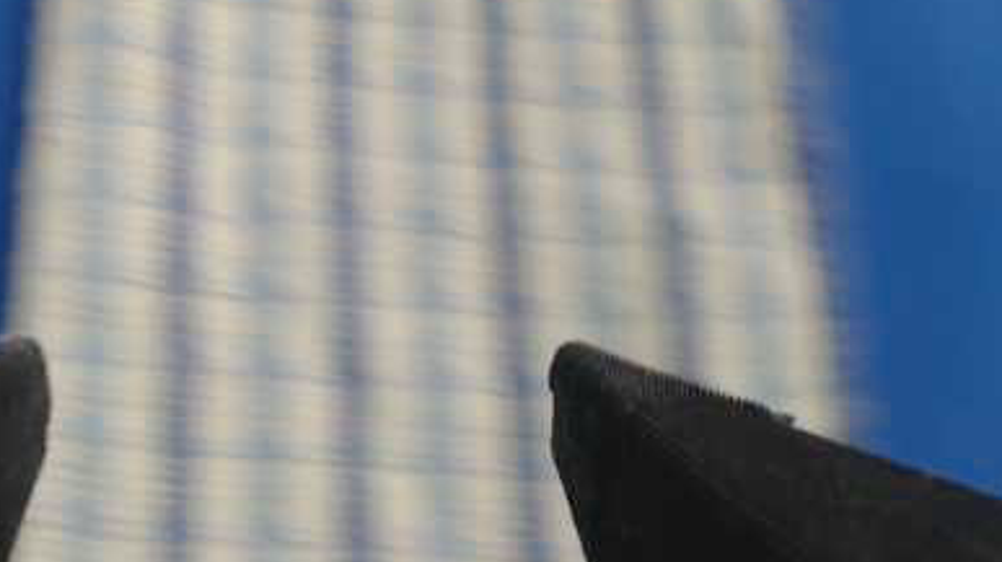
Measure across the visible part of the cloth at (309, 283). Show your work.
Physical size ≈ 13.7 cm
Edge pixels: (13, 281), (834, 288)
Apparent size = √((834 − 13)² + (288 − 281)²) = 821 px
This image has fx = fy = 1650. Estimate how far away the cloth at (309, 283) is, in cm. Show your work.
Distance from the camera = focal length × physical size ÷ apparent size = 1650 × 13.7 ÷ 821 = 27.5 cm
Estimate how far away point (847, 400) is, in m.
0.271
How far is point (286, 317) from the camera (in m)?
0.266
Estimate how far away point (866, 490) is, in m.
0.113
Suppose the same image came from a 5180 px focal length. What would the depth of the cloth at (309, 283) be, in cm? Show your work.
Distance from the camera = focal length × physical size ÷ apparent size = 5180 × 13.7 ÷ 821 = 86.4 cm
